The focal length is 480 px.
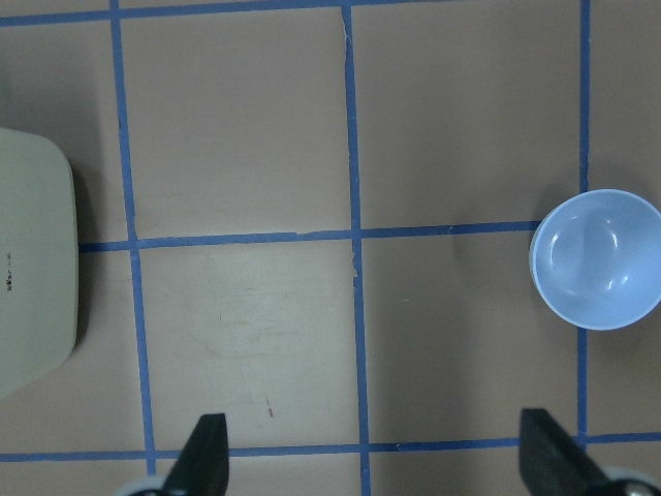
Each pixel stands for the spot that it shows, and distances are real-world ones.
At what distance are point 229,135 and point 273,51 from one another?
0.098 meters

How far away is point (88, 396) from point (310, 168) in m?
0.374

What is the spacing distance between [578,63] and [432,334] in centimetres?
32.4

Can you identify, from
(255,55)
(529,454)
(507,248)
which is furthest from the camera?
(507,248)

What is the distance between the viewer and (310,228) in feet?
1.731

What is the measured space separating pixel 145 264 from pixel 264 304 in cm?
14.0

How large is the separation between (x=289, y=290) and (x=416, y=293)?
14.2 cm

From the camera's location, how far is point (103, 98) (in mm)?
507

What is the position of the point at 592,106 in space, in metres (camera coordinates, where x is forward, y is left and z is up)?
(0.501, -0.263, 0.145)

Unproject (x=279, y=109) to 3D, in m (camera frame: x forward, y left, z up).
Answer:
(0.506, 0.062, 0.144)

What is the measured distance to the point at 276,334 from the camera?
0.548 m

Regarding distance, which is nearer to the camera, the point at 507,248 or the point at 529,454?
the point at 529,454

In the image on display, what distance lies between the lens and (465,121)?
0.505m

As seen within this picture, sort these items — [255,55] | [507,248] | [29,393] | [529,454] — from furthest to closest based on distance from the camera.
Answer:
[29,393]
[507,248]
[255,55]
[529,454]

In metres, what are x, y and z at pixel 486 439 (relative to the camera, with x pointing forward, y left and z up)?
(0.565, -0.173, -0.226)

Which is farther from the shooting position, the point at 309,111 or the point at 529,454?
the point at 309,111

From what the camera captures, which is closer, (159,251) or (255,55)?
(255,55)

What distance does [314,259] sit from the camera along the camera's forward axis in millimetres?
533

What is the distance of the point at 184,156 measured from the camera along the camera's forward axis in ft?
1.693

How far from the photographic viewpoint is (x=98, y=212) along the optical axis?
0.528m

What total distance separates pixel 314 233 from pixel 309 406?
0.669 ft

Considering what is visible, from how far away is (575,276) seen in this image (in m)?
0.529

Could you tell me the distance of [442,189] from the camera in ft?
1.702
